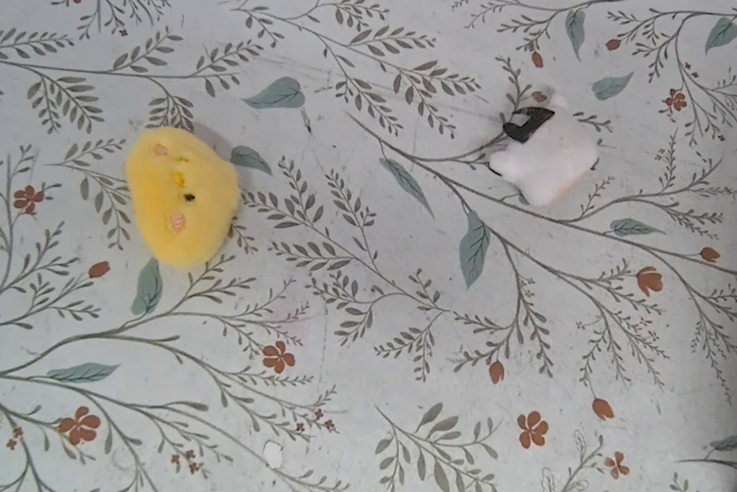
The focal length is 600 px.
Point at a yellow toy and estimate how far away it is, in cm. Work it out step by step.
Pixel: (185, 192)
Edges: (172, 128), (199, 264)
Apparent size = √((199 − 172)² + (264 − 128)²) = 139 px
Real size ≈ 6.1 cm
Depth = focal length × real size / apparent size = 600 × 6.1 / 139 = 26.3 cm
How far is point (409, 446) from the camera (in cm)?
27.8
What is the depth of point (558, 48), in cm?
34.8
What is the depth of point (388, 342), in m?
0.289
